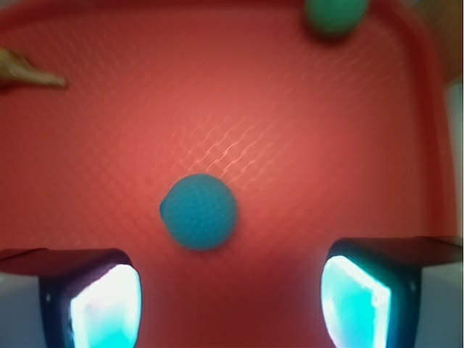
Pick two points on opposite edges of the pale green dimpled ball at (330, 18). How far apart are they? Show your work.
Physical span ≈ 3.7 cm
Endpoints: (307, 18), (362, 18)
Span in pixels = 362 - 307 = 55 px
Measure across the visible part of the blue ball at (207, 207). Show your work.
Physical span ≈ 3.9 cm
Endpoints: (168, 229), (232, 195)
Span in pixels = sqrt((232 - 168)^2 + (229 - 195)^2) = 72 px
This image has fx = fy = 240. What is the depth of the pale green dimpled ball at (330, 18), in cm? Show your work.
Depth = focal length * physical span / span in pixels = 240 * 3.7 / 55 = 16.1 cm
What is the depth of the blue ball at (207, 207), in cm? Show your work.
Depth = focal length * physical span / span in pixels = 240 * 3.9 / 72 = 13.0 cm
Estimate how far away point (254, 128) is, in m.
0.162
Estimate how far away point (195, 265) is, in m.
0.154
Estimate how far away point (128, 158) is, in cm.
16.0
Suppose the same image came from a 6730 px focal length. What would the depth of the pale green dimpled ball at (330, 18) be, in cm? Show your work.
Depth = focal length * physical span / span in pixels = 6730 * 3.7 / 55 = 452.7 cm
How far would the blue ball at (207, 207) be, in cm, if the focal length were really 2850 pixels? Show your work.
Depth = focal length * physical span / span in pixels = 2850 * 3.9 / 72 = 154.4 cm
